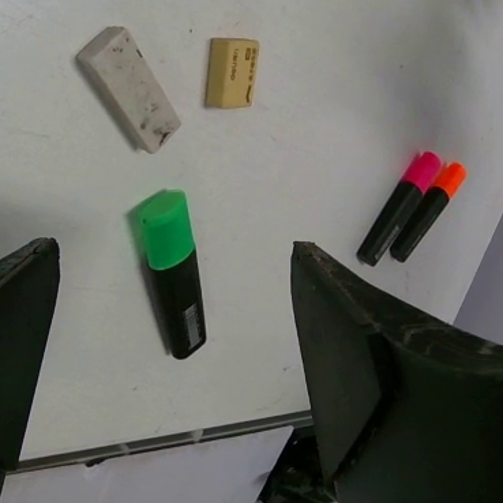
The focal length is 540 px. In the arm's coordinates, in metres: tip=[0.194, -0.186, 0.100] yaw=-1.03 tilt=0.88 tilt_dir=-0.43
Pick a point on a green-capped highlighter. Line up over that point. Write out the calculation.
Green-capped highlighter: pixel (166, 231)
Spot straight below the gripper: (18, 166)
Error right in the image: about 0.061 m
Error up in the image: about -0.045 m
Image right, in the arm's axes = (cos(yaw), sin(yaw)) = (cos(-1.03), sin(-1.03)) = (0.515, -0.857)
Image up, in the arm's axes = (-sin(yaw), cos(yaw)) = (0.857, 0.515)
Move = error right * image right + error up * image up = 0.061 * (0.515, -0.857) + (-0.045) * (0.857, 0.515) = (-0.007, -0.075) m
Goal = tip + move = (0.194, -0.186) + (-0.007, -0.075) = (0.187, -0.261) m
Distance to move = sqrt((-0.007)^2 + (-0.075)^2) = 0.075 m
Already lined up (within 0.02 m)? 0.075 >= 0.02, so no
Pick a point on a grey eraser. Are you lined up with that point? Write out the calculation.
Grey eraser: pixel (112, 60)
Spot straight below the gripper: (18, 166)
Error right in the image: about 0.039 m
Error up in the image: about 0.037 m
Image right, in the arm's axes = (cos(yaw), sin(yaw)) = (cos(-1.03), sin(-1.03)) = (0.515, -0.857)
Image up, in the arm's axes = (-sin(yaw), cos(yaw)) = (0.857, 0.515)
Move = error right * image right + error up * image up = 0.039 * (0.515, -0.857) + 0.037 * (0.857, 0.515) = (0.052, -0.014) m
Goal = tip + move = (0.194, -0.186) + (0.052, -0.014) = (0.246, -0.200) m
Distance to move = sqrt(0.052^2 + (-0.014)^2) = 0.054 m
Lined up (within 0.02 m)? 0.054 >= 0.02, so no
